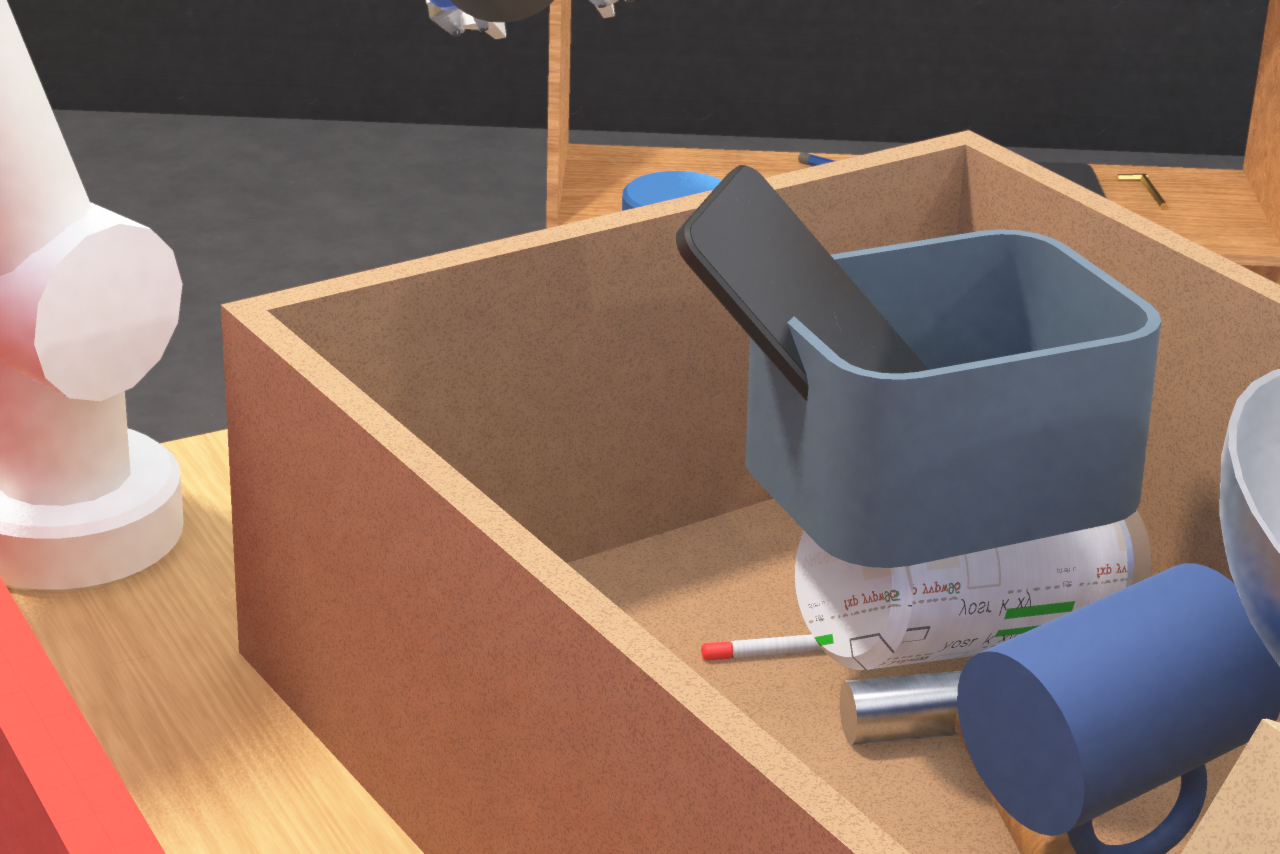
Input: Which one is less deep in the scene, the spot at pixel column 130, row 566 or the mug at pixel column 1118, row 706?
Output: mug at pixel column 1118, row 706
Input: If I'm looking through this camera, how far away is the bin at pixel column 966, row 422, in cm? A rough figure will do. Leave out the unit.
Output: 97
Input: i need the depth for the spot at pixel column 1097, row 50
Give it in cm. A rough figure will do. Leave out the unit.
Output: 394
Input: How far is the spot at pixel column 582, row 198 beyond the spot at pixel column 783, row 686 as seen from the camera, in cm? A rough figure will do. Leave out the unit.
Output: 107
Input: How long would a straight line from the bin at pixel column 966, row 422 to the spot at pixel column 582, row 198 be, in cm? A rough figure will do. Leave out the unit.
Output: 122
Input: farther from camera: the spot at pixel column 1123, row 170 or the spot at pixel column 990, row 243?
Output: spot at pixel column 1123, row 170
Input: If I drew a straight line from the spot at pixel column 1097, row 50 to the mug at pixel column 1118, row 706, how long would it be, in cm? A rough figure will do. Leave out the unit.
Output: 317
